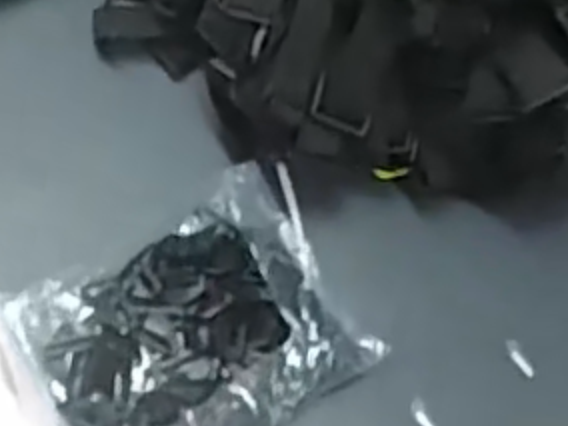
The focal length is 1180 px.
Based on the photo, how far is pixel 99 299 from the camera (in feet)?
2.043

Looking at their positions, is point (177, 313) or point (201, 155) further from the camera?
point (201, 155)

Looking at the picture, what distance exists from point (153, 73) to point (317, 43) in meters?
0.119

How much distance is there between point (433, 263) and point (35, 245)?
0.723 feet

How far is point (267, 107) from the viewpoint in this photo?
61.5 cm

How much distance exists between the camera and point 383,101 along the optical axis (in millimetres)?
643

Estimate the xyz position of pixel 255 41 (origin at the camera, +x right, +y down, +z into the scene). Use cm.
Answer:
(-1.6, -8.9, 62.0)

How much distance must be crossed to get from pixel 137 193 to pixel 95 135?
0.046 m

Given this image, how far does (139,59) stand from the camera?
710mm

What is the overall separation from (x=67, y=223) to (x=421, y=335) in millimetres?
205

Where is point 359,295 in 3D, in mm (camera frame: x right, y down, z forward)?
(40, 44, 645)

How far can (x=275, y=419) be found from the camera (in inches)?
23.65

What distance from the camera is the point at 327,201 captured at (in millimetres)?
671

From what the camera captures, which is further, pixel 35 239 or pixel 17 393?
pixel 35 239

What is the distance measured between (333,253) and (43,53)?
0.711 feet

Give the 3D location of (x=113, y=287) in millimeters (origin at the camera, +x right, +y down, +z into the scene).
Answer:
(-92, 40, 627)

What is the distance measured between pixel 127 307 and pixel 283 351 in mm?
87

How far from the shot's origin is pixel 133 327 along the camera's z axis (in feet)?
2.031

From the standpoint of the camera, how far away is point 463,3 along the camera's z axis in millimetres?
623

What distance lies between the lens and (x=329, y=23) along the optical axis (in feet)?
2.089

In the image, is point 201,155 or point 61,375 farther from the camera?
point 201,155
